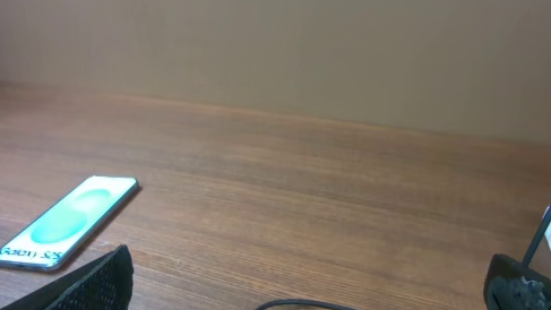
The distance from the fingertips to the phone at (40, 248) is 14.3in.
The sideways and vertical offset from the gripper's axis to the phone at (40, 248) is 10.1in left and 6.6in down.
